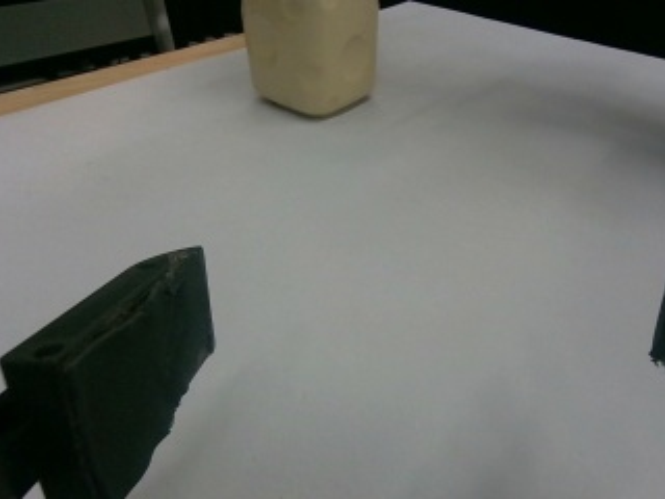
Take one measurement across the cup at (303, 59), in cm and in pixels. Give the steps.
Real span ≈ 9.8 cm
Edges: (248, 59), (375, 59)
Apparent span = 375 − 248 = 127 px
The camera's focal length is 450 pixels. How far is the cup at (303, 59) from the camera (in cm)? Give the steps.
Distance = focal length × real span / apparent span = 450 × 9.8 / 127 = 34.7 cm
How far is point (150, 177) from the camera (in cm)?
28.0
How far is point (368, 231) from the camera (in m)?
0.253
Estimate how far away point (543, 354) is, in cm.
19.6
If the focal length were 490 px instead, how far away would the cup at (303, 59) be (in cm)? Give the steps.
Distance = focal length × real span / apparent span = 490 × 9.8 / 127 = 37.8 cm
